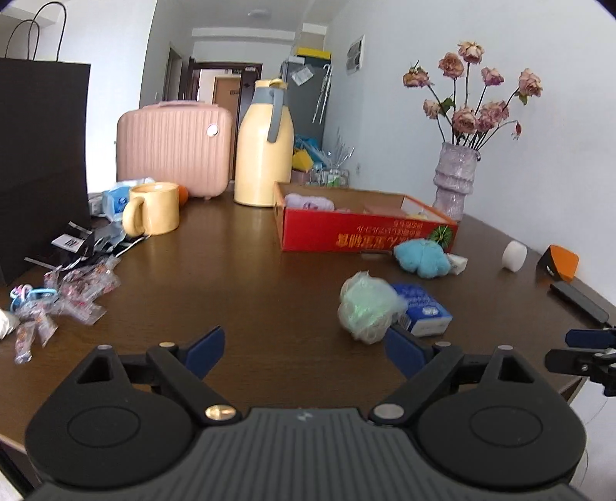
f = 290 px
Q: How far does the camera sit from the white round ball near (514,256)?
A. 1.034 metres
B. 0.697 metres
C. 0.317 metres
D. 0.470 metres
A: D
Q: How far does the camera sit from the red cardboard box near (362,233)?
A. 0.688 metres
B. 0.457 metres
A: B
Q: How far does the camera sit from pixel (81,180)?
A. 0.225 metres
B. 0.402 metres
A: B
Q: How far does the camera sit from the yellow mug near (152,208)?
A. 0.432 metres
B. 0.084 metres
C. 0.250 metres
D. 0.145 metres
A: A
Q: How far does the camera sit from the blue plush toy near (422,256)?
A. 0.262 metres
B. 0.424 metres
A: B
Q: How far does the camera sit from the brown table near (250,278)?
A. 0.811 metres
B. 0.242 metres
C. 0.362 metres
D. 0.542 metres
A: C
